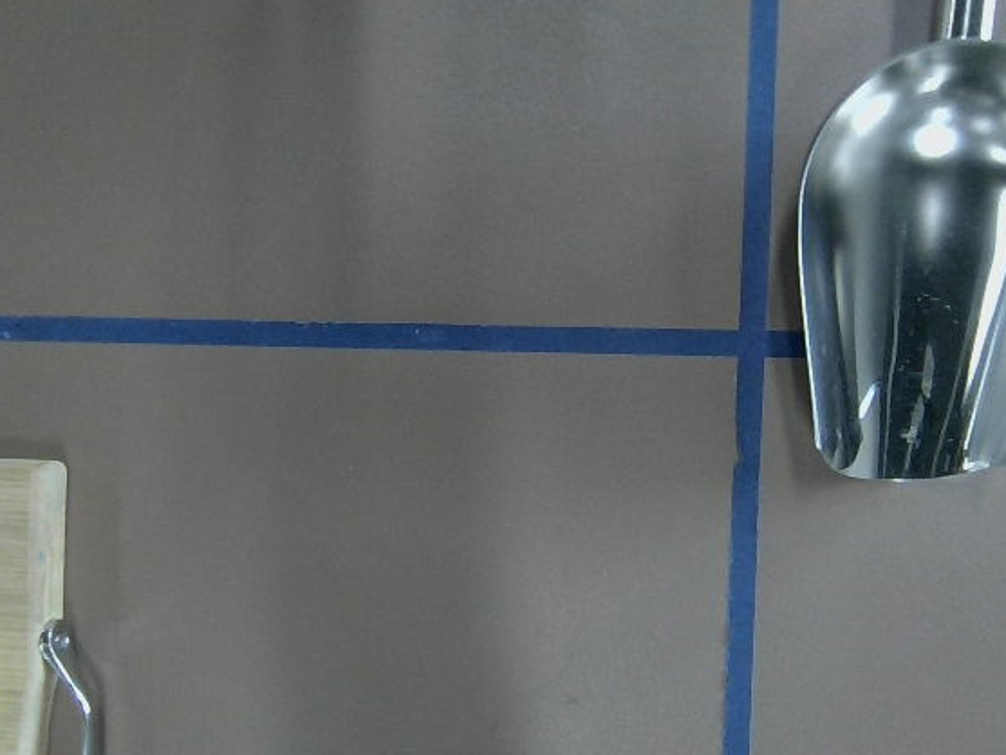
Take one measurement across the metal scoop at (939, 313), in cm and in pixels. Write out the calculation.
Real size ≈ 14.4 cm
Edge pixels: (939, 42), (939, 475)
Size in pixels = 475 - 42 = 433 px
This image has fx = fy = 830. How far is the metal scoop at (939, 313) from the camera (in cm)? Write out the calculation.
Distance = focal length · real size / size in pixels = 830 · 14.4 / 433 = 27.6 cm
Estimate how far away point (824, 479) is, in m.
0.312
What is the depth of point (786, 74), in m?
0.307
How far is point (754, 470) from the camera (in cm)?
31.4
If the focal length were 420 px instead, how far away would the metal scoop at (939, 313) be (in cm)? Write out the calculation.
Distance = focal length · real size / size in pixels = 420 · 14.4 / 433 = 14.0 cm
